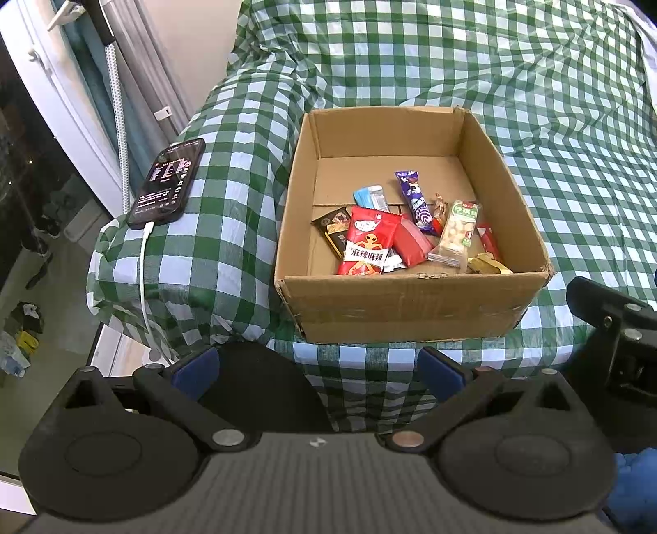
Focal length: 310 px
Estimate the camera's range to the spot at (160, 261). (Unit: cm)
27.6 cm

How far is the spot at (423, 246) from where the picture was taken in cm?
37.4 cm

What's the distance to the spot at (442, 132) from the camera position in cm?
45.6 cm

Need the camera-distance difference: the spot at (333, 61) minus the spot at (241, 233). (Unit: cm)
25.9 cm

Depth comparison between the spot at (496, 493) and the spot at (254, 195): which is farther?
the spot at (254, 195)

